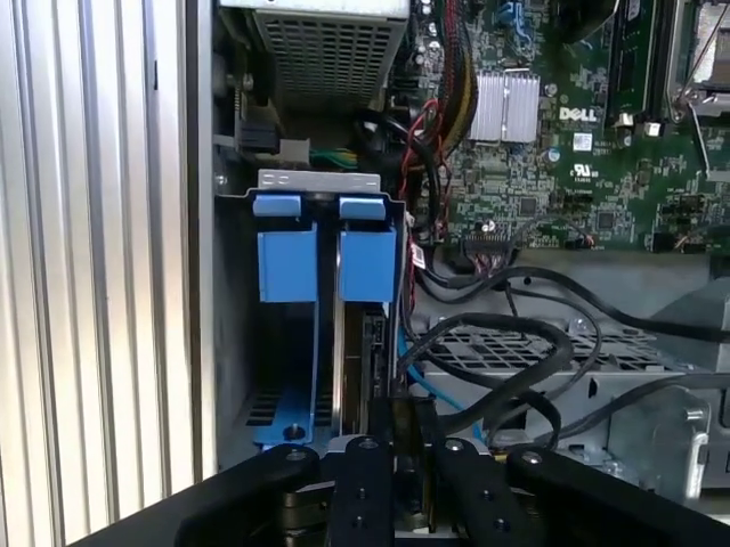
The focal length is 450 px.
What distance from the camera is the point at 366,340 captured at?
17.7cm

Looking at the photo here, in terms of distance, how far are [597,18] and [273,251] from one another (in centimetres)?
22.2

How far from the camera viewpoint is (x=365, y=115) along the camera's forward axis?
0.263 m

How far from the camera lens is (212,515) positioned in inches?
3.25

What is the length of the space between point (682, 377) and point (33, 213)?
0.394 metres

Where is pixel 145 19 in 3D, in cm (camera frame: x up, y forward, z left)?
(17.2, 29.6, 14.5)

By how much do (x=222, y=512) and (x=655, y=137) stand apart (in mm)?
354

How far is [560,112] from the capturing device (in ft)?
0.992

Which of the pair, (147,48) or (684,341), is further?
(147,48)

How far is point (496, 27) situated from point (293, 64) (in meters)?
0.166

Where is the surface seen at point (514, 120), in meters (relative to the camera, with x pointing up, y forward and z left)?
(0.104, 0.294, -0.099)

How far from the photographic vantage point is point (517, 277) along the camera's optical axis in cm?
32.7

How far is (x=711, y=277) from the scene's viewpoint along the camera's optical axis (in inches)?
13.40

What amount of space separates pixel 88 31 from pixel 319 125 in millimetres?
165

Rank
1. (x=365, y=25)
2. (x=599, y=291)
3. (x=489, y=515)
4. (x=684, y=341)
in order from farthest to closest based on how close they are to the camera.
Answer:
1. (x=599, y=291)
2. (x=684, y=341)
3. (x=365, y=25)
4. (x=489, y=515)

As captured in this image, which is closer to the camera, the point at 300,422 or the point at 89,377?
the point at 300,422

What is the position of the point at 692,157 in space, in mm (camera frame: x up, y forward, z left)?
(86, 316, -233)

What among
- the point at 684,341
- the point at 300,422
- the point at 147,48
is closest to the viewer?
the point at 300,422

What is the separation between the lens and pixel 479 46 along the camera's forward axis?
29.1 centimetres

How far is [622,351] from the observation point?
11.20 inches

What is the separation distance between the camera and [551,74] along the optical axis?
0.979 feet

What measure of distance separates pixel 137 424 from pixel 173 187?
0.566 ft

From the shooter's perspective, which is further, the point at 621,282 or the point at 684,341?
the point at 621,282
